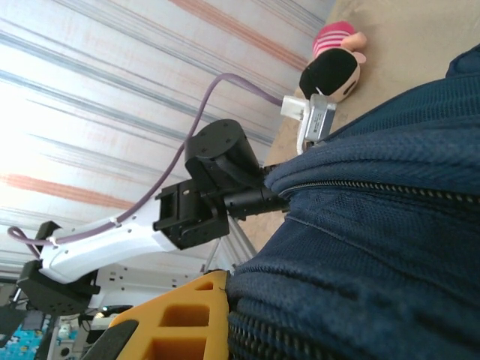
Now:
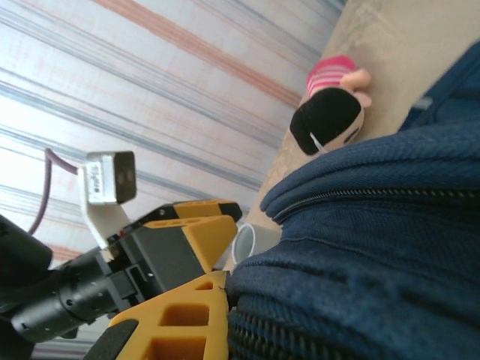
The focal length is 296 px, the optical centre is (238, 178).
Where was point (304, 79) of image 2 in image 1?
[310, 43]
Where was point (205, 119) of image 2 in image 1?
[224, 82]
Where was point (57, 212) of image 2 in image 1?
[102, 165]
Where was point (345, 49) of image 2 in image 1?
[345, 16]
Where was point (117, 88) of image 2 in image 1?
[150, 56]
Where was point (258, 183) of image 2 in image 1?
[270, 139]
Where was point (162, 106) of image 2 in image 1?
[188, 71]
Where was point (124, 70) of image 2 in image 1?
[155, 40]
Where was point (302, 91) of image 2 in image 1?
[308, 56]
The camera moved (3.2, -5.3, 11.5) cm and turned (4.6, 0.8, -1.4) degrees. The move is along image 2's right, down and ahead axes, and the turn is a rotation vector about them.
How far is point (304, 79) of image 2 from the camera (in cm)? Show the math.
In image 1: (310, 43)
Lens distortion: small
With the camera's turn undone = (310, 43) rotated by (-4.6, -0.8, 1.4) degrees = (306, 73)
Disparity in y = 73 - 79 = -6 px, too small to triangulate
Depth by eye ~ 69.5 cm
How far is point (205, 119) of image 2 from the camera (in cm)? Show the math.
In image 1: (224, 82)
Lens distortion: small
With the camera's turn undone = (224, 82) rotated by (-4.6, -0.8, 1.4) degrees = (222, 107)
Disparity in x = 222 - 205 = 17 px
Pixels from centre = 222 - 238 = -16 px
Depth = (focal length * move right - pixels from centre * move ahead) / disparity = (296 * 3.2 - (-16) * 11.5) / 17 = (947.2 - (-184)) / 17 = 1131.2 / 17 = 66.5 cm
